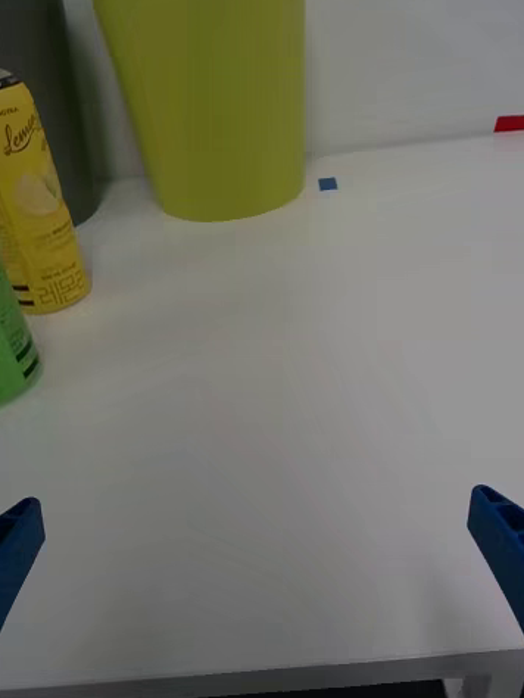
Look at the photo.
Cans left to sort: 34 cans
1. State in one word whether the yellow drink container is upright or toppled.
Upright
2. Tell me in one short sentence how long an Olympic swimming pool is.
An Olympic swimming pool is 50 metres long.
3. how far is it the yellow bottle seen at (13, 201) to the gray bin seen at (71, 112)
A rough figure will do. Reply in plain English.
About 0.21 m apart.
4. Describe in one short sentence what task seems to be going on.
A gripper seems to be sorting drink containers into bins.
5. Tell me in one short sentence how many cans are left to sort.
There are 34 cans left to sort.
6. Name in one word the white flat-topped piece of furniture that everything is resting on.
Table
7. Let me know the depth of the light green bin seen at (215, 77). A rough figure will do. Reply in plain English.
It's about 0.49 m away.
